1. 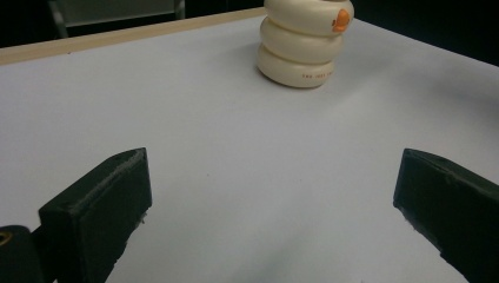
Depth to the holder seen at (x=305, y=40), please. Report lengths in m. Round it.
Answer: 0.28 m
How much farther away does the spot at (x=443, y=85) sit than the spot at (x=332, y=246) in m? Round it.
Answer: 0.23 m
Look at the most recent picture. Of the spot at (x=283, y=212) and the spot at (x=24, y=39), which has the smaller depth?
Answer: the spot at (x=283, y=212)
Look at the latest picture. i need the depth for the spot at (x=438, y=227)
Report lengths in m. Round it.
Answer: 0.07 m
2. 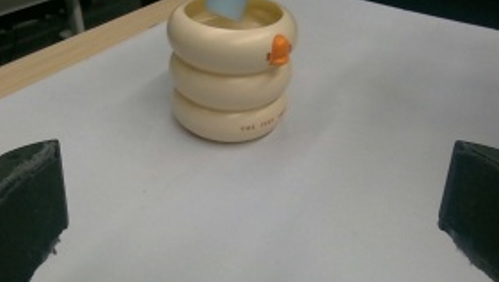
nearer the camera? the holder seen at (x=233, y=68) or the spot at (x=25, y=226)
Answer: the spot at (x=25, y=226)
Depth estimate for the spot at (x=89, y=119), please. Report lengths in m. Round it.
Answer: 0.34 m
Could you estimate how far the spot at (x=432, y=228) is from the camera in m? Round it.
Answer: 0.28 m
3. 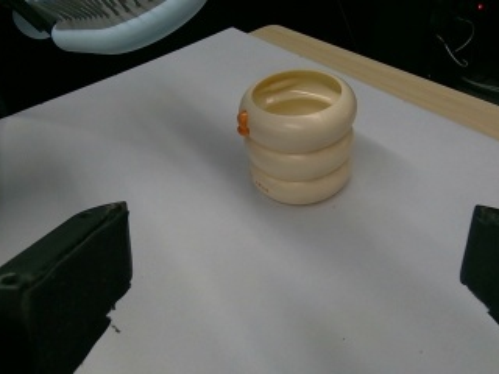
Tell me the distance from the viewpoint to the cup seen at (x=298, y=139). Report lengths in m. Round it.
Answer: 0.27 m
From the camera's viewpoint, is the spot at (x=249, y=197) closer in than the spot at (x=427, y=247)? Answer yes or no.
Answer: no
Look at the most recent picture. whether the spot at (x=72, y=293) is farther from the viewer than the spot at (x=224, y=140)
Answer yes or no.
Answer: no
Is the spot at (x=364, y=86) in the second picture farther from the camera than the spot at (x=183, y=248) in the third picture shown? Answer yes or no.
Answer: yes
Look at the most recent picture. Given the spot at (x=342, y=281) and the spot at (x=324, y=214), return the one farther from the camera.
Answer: the spot at (x=324, y=214)
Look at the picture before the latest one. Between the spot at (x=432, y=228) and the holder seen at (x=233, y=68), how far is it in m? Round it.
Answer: 0.18 m
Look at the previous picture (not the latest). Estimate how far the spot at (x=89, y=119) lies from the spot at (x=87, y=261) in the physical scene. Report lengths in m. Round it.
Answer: 0.15 m
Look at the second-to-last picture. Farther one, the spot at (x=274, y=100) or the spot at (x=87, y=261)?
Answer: the spot at (x=274, y=100)
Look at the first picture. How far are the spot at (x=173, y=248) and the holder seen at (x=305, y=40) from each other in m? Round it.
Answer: 0.24 m
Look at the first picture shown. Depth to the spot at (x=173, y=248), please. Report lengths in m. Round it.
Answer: 0.15 m
